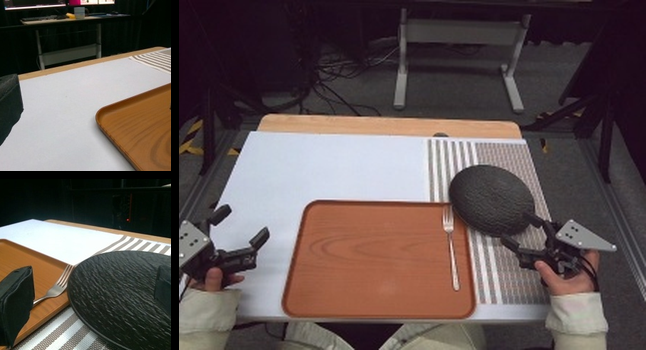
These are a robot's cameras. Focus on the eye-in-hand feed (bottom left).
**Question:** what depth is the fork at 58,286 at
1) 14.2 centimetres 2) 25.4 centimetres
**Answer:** 2

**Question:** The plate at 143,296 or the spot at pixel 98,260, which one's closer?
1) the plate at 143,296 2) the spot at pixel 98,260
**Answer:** 1

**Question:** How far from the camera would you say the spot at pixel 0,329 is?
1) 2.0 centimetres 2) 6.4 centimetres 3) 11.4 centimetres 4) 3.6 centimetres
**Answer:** 2

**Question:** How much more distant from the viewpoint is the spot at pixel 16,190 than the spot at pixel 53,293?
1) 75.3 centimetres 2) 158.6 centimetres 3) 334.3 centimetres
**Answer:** 1

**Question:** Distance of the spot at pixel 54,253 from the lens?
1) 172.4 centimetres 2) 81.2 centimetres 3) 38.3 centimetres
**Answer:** 3

